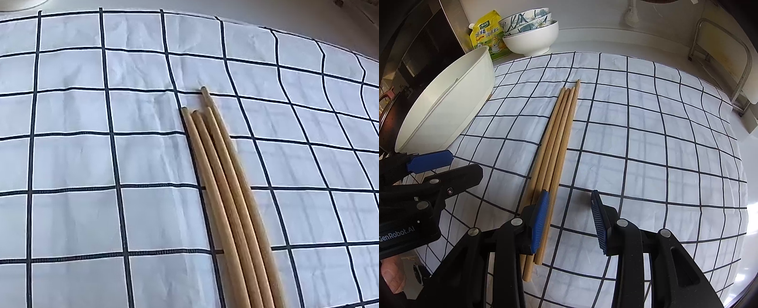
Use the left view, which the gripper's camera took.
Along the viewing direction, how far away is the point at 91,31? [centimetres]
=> ~25.8 cm
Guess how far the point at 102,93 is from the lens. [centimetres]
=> ~23.3 cm
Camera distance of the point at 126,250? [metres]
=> ~0.169 m
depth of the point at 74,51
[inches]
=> ~9.7 in
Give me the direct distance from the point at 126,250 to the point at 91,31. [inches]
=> ~6.8 in
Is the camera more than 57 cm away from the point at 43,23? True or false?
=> false
